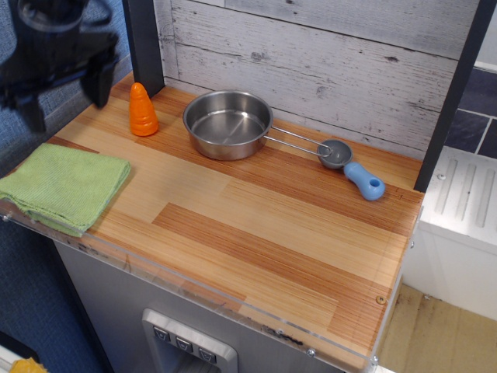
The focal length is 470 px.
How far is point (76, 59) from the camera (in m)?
0.353
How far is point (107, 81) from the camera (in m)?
0.394
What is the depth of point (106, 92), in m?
0.405
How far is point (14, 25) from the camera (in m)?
0.346
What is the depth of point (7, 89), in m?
0.349
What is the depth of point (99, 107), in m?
0.416
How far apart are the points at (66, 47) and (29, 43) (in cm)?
3.0
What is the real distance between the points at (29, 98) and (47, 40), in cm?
5.1
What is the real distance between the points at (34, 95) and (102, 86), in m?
0.058
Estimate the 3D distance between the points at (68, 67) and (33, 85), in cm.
3.2
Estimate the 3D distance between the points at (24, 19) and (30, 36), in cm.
2.7
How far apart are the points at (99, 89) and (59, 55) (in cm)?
5.9
